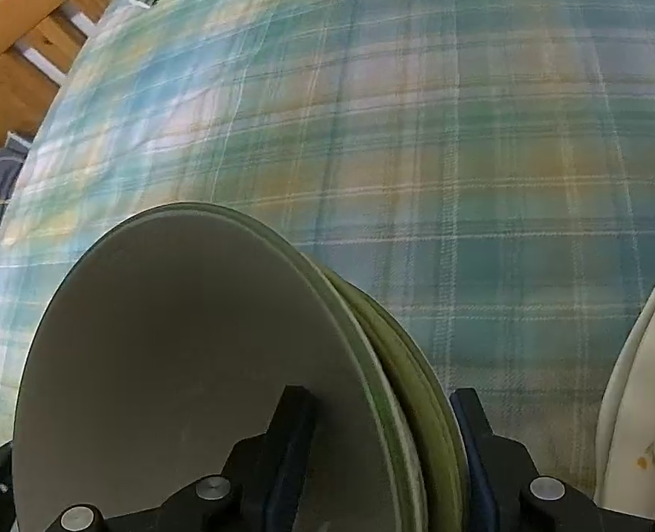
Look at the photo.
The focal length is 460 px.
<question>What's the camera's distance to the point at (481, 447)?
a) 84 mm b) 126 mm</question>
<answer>a)</answer>
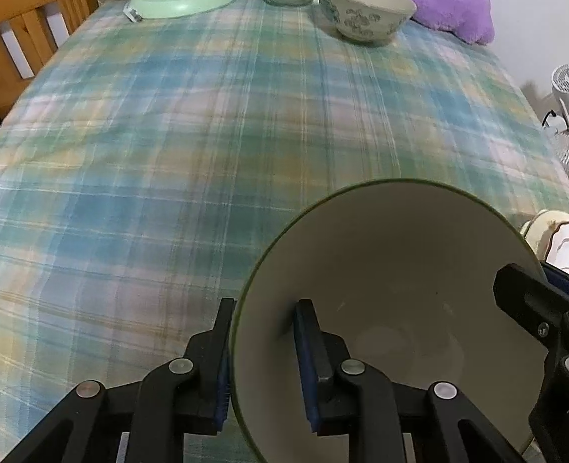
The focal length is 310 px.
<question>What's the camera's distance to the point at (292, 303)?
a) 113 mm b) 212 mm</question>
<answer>a)</answer>
